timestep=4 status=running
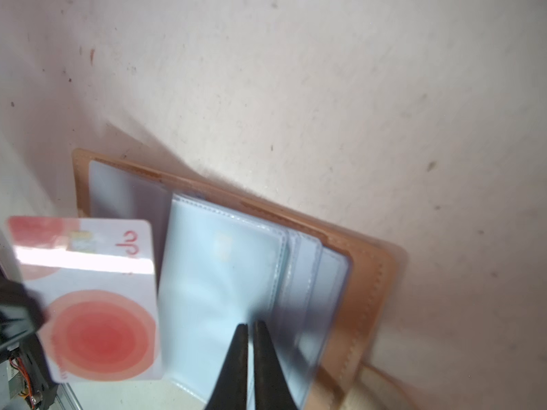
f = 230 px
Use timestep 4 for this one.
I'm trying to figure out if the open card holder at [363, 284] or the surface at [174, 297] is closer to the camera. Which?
the open card holder at [363, 284]
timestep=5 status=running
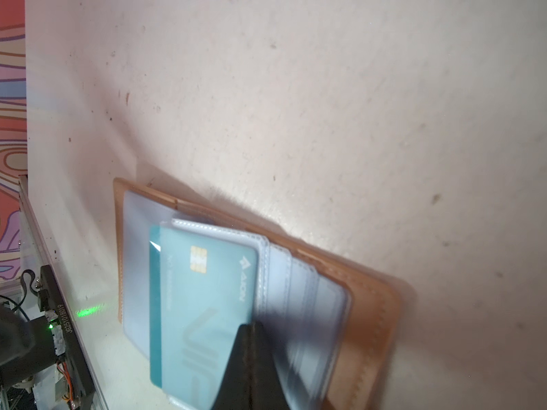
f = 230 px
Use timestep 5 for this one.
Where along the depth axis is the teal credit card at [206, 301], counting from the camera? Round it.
0.10 m
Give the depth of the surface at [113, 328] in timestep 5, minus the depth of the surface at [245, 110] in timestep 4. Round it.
0.11 m
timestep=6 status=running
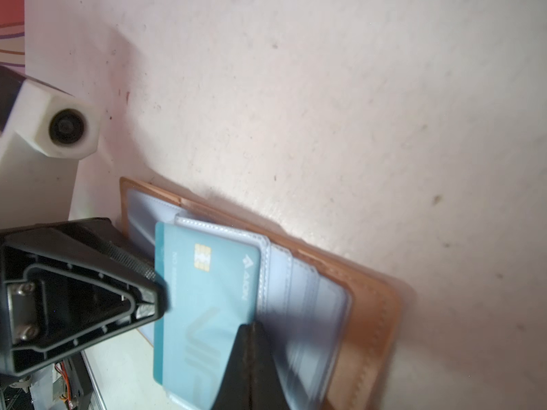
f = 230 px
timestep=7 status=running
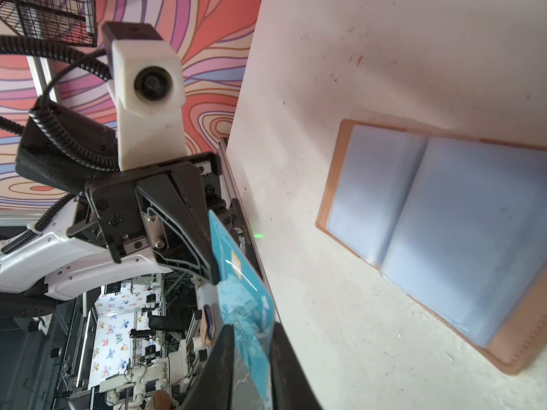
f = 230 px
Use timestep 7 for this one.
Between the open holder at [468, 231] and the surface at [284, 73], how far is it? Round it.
0.29 m
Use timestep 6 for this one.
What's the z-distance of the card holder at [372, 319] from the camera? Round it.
0.08 m
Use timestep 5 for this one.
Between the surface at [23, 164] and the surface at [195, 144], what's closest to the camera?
the surface at [195, 144]
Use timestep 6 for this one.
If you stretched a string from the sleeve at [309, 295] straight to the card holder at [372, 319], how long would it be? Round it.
0.02 m
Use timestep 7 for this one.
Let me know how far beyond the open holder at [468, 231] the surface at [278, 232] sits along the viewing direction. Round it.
0.20 m
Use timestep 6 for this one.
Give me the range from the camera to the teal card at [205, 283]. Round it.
0.10 m
